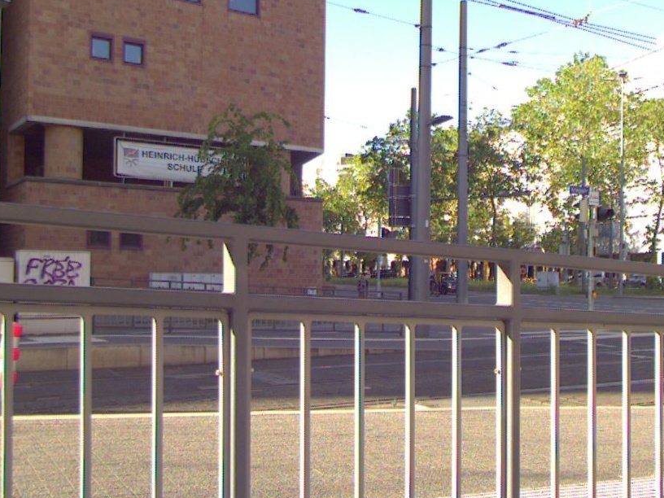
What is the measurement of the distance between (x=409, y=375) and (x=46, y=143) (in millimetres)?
22662

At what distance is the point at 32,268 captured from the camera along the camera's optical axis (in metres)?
13.4

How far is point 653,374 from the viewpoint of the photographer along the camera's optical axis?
10541 millimetres

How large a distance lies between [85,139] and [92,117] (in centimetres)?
451

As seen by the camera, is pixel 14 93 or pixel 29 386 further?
pixel 14 93

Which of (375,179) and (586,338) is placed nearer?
(586,338)

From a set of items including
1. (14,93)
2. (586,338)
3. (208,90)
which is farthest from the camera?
(208,90)

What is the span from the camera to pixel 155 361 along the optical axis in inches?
455

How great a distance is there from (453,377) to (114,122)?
22878 mm

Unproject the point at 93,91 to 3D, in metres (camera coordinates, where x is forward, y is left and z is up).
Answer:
(29.50, 8.65, 5.51)

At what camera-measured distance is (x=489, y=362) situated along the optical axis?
11.8 m

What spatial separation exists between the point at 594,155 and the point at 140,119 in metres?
43.8

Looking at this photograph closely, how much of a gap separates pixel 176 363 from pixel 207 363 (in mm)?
504

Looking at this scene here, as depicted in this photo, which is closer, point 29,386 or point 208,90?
point 29,386

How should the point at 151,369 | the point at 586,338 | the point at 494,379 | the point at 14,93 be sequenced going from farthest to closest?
1. the point at 14,93
2. the point at 586,338
3. the point at 151,369
4. the point at 494,379

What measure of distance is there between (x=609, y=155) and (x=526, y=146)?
9225 millimetres

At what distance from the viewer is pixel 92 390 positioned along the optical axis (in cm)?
879

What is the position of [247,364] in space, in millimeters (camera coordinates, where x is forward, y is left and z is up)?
(11508, 1203, -1587)

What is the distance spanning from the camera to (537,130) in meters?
61.9

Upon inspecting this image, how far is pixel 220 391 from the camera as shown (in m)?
8.86

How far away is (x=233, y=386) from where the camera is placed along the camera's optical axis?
9.08 meters

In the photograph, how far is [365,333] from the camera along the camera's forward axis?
15619 mm

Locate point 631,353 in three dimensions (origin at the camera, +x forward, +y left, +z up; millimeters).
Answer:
(13340, -5056, -1688)
